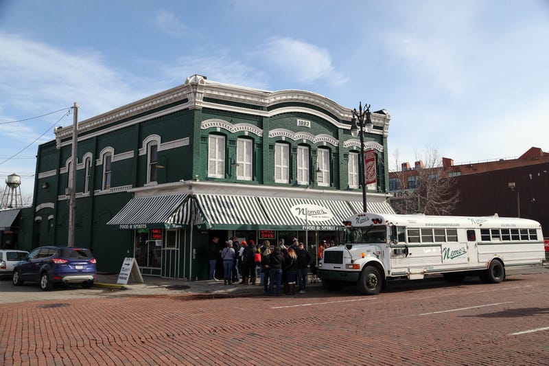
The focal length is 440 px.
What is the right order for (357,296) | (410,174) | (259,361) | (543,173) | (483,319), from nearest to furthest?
1. (259,361)
2. (483,319)
3. (357,296)
4. (543,173)
5. (410,174)

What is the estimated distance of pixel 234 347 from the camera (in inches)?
299

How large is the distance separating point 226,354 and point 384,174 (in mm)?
21165

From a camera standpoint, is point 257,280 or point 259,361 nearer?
point 259,361

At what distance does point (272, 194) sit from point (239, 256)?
174 inches

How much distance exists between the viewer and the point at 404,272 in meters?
15.8

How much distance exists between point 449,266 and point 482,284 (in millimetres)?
2492

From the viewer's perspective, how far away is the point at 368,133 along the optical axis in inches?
1049

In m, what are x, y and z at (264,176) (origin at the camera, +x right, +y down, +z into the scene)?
(-0.49, -0.31, 21.98)

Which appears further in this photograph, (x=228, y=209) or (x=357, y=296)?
(x=228, y=209)

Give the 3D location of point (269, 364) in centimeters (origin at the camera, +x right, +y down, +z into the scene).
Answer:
(-8, 268, 653)

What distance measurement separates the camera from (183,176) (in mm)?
20578

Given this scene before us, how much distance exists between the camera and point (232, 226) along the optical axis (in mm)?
19219

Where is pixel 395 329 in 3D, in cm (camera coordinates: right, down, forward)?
(246, 297, 898)

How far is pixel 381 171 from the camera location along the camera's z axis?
1052 inches

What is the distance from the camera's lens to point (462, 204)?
57406mm

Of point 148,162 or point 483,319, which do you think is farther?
point 148,162

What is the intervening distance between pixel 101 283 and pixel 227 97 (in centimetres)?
1013

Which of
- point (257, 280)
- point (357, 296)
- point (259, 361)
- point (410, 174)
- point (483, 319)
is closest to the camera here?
point (259, 361)

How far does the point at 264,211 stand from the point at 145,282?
6.18 meters

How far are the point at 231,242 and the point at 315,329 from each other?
983 cm

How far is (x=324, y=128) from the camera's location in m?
24.8

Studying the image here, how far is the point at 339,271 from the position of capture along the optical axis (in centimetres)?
1530
